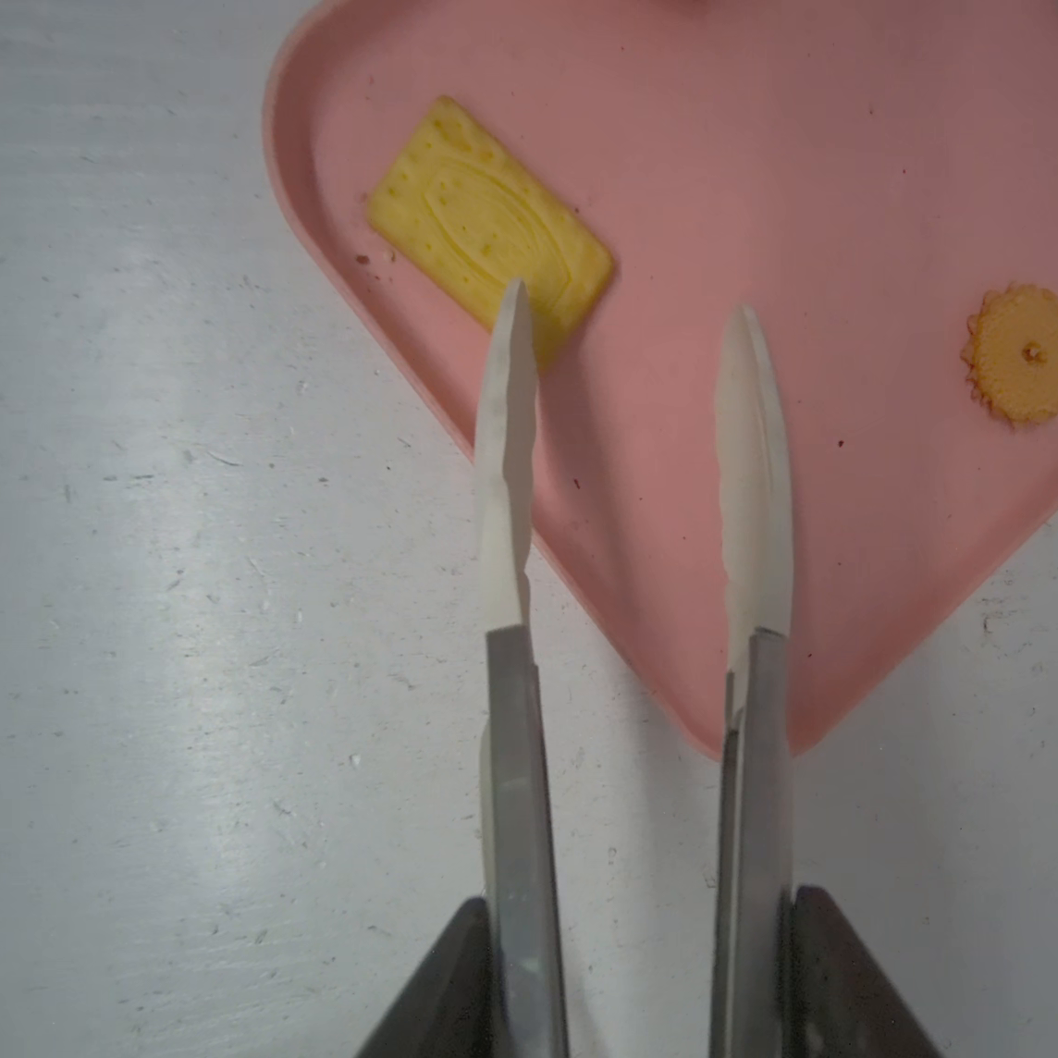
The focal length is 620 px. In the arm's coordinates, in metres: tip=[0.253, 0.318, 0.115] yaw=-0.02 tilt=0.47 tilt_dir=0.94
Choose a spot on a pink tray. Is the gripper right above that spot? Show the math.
Pink tray: pixel (846, 164)
Spot straight below the gripper: (632, 937)
Offset right in the image ≈ 0.099 m
Offset up in the image ≈ 0.163 m
Image right, in the arm's axes = (cos(yaw), sin(yaw)) = (cos(-0.02), sin(-0.02)) = (1.000, -0.020)
Image up, in the arm's axes = (-sin(yaw), cos(yaw)) = (0.020, 1.000)
Move = offset right * image right + offset up * image up = 0.099 * (1.000, -0.020) + 0.163 * (0.020, 1.000) = (0.102, 0.161) m
Target = tip + move = (0.253, 0.318) + (0.102, 0.161) = (0.355, 0.479) m
Length of the move = sqrt(0.102^2 + 0.161^2) = 0.191 m
Lined up (within 0.02 m)? 0.191 >= 0.02, so no
